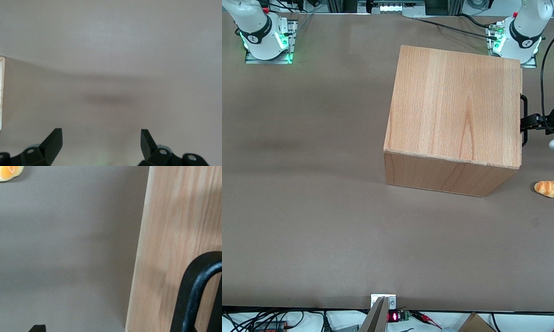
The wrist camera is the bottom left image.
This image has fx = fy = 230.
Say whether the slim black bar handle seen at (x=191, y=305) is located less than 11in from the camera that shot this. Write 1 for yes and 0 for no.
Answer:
1
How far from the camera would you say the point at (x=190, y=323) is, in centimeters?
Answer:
12.1cm
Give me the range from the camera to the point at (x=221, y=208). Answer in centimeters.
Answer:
16.3cm
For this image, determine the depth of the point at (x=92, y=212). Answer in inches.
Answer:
14.1in
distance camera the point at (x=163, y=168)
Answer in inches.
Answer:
11.8in
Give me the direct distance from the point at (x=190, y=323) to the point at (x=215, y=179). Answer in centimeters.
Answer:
11.5cm
